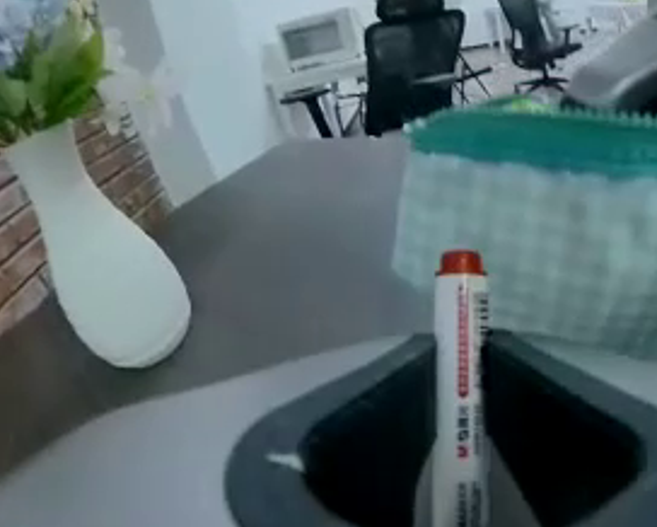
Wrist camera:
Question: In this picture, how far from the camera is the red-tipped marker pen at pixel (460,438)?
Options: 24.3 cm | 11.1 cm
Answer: 11.1 cm

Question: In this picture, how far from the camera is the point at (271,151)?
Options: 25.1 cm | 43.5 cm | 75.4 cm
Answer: 75.4 cm

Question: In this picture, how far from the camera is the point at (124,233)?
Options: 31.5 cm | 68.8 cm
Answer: 31.5 cm

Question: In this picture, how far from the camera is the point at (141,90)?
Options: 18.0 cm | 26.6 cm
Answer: 26.6 cm

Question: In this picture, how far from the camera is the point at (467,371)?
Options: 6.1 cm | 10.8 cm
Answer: 10.8 cm

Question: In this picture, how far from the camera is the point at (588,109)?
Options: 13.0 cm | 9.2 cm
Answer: 9.2 cm

